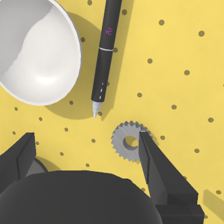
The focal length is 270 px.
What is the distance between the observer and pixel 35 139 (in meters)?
0.324

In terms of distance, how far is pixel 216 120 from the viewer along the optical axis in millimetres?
243

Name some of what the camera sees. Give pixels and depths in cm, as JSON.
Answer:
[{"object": "marker", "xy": [105, 53], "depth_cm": 24.2}, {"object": "gear", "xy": [122, 142], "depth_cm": 27.4}, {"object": "bowl", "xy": [32, 49], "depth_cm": 27.7}]

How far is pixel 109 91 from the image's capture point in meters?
0.269

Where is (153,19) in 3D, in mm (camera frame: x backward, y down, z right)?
(-231, -80, 36)

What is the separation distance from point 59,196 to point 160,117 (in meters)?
0.200

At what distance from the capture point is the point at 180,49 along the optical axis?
23.3 cm

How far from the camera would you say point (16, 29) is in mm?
273

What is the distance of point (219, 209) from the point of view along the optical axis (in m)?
0.273

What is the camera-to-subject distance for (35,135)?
32.2 cm

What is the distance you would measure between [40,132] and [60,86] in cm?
7.6

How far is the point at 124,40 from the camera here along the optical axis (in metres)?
0.246

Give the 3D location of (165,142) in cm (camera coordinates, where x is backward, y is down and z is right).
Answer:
(-26.8, 3.1, 5.3)

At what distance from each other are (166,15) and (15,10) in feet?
0.475
